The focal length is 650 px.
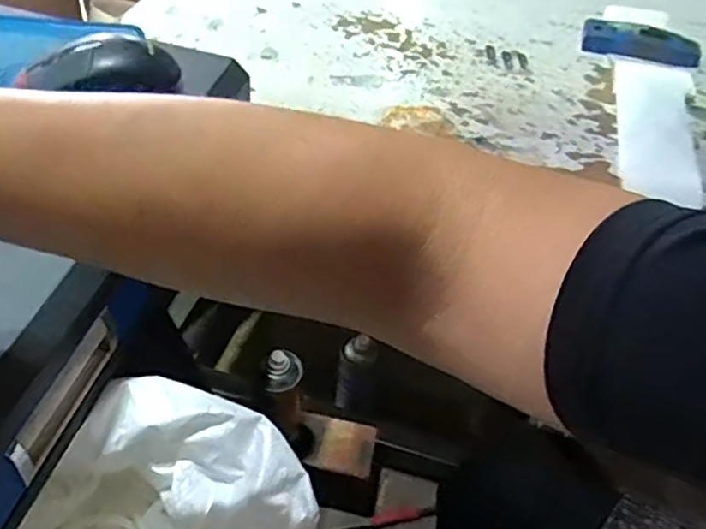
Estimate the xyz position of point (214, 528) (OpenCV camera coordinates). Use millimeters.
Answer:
(-91, 174, 427)

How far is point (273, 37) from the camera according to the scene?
29.61 inches

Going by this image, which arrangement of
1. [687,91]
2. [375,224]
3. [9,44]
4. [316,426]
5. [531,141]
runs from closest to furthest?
[375,224] → [9,44] → [531,141] → [687,91] → [316,426]

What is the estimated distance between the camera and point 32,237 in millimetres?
261

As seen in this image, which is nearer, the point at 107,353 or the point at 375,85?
the point at 107,353

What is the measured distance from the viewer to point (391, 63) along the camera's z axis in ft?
2.423

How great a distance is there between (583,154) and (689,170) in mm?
99

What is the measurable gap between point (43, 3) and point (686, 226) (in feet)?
4.727

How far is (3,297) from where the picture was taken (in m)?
0.371

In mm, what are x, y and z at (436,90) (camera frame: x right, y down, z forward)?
(90, -187, 704)

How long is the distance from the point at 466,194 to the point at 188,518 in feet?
1.058

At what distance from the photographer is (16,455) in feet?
1.160

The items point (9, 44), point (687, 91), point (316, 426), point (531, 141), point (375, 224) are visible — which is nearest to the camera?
point (375, 224)

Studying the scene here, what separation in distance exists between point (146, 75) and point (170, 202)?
323mm

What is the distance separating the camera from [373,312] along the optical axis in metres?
0.259

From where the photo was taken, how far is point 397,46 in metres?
0.772

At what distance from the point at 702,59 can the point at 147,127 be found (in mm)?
756

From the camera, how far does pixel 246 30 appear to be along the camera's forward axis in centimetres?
76.4

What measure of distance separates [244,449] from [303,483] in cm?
4.7

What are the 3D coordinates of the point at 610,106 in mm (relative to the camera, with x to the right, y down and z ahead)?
(277, -170, 702)

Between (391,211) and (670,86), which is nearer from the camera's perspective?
(391,211)

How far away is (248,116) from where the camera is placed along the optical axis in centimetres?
24.2

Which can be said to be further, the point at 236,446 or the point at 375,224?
the point at 236,446
